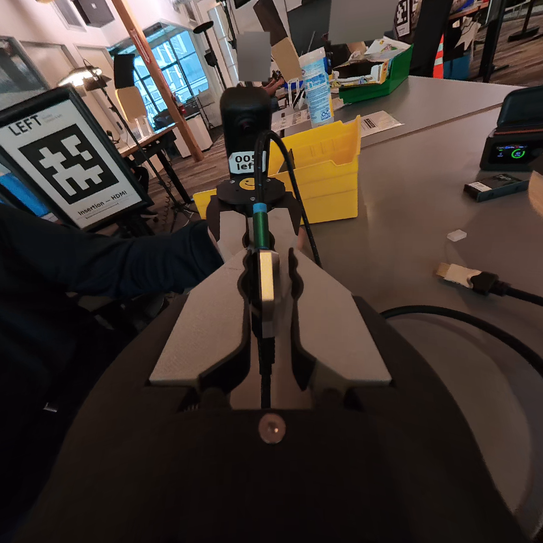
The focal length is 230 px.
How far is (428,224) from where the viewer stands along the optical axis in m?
0.310

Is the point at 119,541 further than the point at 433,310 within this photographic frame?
No

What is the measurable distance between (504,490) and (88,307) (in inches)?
26.63

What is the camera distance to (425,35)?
5.113ft

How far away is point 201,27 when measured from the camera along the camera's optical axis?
156.14 inches

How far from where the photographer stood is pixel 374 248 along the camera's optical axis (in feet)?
1.021

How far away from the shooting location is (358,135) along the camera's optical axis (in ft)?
1.146

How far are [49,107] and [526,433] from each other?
93.1cm

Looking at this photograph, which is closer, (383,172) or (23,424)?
(23,424)

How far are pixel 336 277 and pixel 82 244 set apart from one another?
40.3cm

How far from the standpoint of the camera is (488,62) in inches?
52.15

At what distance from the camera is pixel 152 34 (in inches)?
190.09

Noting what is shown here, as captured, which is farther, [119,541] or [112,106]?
[112,106]

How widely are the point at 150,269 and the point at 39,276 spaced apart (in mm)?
158

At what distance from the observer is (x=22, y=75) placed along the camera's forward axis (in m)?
3.271

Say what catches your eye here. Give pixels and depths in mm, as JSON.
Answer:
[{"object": "grey table", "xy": [411, 206], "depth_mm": 352}, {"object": "black box", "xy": [496, 186], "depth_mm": 303}, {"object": "yellow bin", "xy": [323, 182], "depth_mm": 336}, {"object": "green barrel", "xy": [261, 229], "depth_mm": 155}, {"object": "spare silver HDMI plug", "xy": [458, 276], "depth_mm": 229}, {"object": "screen", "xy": [511, 152], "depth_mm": 321}]

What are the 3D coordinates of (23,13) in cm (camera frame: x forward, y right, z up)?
(335.8, -365.3, 380.7)

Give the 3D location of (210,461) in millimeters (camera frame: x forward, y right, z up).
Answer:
(45, -12, -37)
